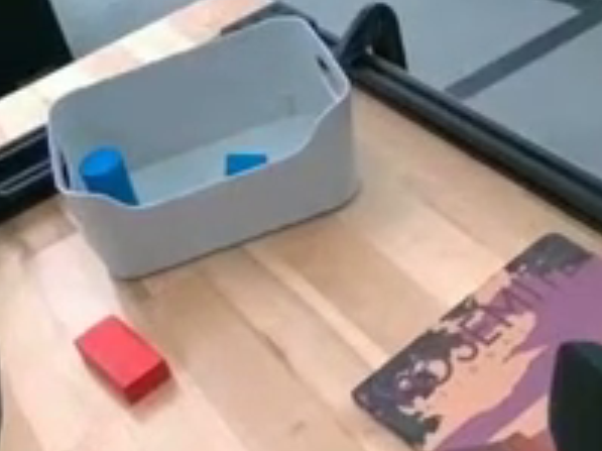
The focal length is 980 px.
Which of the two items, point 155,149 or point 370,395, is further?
point 155,149

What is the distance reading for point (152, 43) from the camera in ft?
2.879

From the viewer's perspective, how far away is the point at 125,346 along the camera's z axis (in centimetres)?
56.6

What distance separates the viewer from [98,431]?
1.760 feet

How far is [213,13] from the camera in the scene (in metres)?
0.900

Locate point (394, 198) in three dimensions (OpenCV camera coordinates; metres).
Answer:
(0.058, -0.018, 0.645)

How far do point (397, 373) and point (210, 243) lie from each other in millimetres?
167

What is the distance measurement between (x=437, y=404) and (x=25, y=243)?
0.335 meters

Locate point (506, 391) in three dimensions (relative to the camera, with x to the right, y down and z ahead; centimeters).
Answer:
(9.9, 8.2, 49.7)

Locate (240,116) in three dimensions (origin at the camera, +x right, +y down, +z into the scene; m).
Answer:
(-0.047, -0.079, 0.708)

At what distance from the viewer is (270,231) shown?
0.639 m

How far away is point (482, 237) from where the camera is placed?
1.969ft

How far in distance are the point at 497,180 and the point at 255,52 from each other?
0.190 meters

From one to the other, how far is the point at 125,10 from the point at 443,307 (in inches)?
95.03

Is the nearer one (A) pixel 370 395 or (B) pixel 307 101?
(A) pixel 370 395

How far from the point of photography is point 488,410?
0.491m

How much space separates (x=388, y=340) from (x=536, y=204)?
138 millimetres

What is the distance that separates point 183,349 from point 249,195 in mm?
106

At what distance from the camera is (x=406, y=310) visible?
56.5 cm

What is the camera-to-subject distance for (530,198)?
61.8 cm
